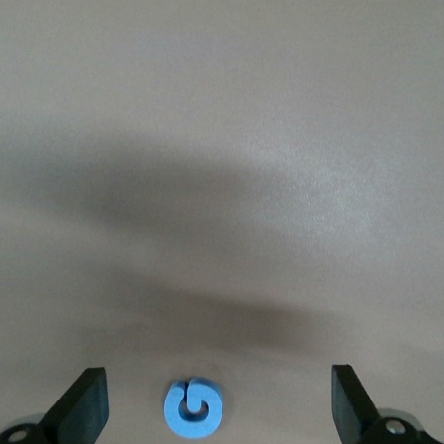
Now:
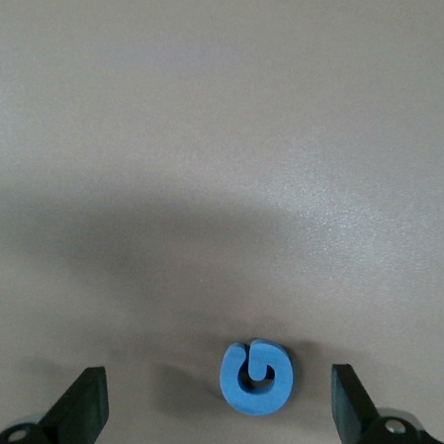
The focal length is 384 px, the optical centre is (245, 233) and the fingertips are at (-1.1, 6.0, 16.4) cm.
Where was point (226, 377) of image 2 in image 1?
[169, 409]
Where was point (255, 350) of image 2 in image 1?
[192, 389]
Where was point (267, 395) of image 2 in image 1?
[202, 423]
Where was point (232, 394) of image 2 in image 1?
[173, 422]
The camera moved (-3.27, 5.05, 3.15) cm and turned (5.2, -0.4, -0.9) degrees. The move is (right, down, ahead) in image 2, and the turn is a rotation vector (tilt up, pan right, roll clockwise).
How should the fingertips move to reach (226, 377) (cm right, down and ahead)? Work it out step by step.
Match in image 1: (169, 409)
Lens distortion: small
With the camera's turn undone = (169, 409) rotated by (-5.2, 0.4, 0.9) degrees = (165, 452)
Parallax in y = 452 - 377 = 75 px
Pixels from centre = 452 - 233 = 219 px
Depth = (focal length * move down - pixels from centre * move ahead) / parallax = (384 * 5.05 - 219 * 3.15) / 75 = (1939.2 - 689.85) / 75 = 1249.35 / 75 = 16.7 cm
Right of the camera = (x - centre x) * depth / focal length = (226 - 245) * 16.7 / 384 = -0.8 cm
Down from the camera = (y - centre y) * depth / focal length = (377 - 233) * 16.7 / 384 = 6.3 cm
From the fingertips = (right, down, depth) - fingertips = (-0.8, 6.3, 16.7) - (-1.1, 6.0, 16.4) = (0.3, 0.3, 0.3) cm
Between the fingers? yes
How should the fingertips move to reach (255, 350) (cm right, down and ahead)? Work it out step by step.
Match in image 1: (192, 389)
Lens distortion: small
With the camera's turn undone = (192, 389) rotated by (-5.2, 0.4, 0.9) degrees = (190, 430)
Parallax in y = 430 - 350 = 80 px
Pixels from centre = 430 - 233 = 197 px
Depth = (focal length * move down - pixels from centre * move ahead) / parallax = (384 * 5.05 - 197 * 3.15) / 80 = (1939.2 - 620.55) / 80 = 1318.65 / 80 = 16.5 cm
Right of the camera = (x - centre x) * depth / focal length = (255 - 245) * 16.5 / 384 = 0.4 cm
Down from the camera = (y - centre y) * depth / focal length = (350 - 233) * 16.5 / 384 = 5.0 cm
From the fingertips = (right, down, depth) - fingertips = (0.4, 5.0, 16.5) - (-1.1, 6.0, 16.4) = (1.5, -1.0, 0.1) cm
Between the fingers? yes
